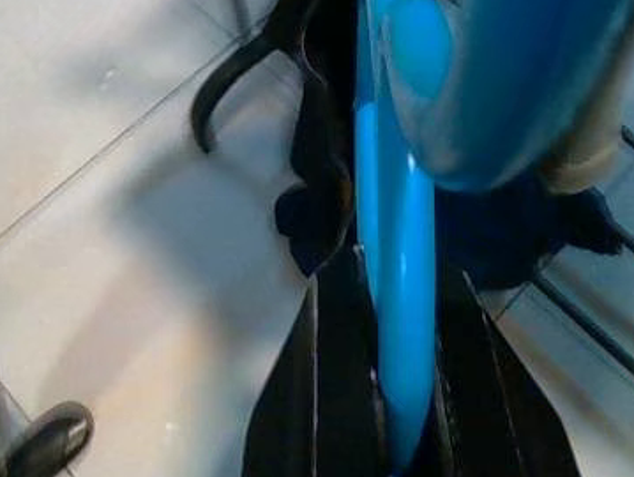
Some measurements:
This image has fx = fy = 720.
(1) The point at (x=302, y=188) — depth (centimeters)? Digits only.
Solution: 84.3
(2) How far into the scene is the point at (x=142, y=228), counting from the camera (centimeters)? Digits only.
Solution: 90.2
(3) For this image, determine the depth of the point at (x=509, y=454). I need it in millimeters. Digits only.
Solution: 69
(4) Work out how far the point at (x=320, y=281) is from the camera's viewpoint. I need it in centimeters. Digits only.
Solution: 8.8
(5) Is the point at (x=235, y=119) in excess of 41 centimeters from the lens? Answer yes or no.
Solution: yes
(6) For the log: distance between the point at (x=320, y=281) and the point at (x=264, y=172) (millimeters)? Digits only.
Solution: 851
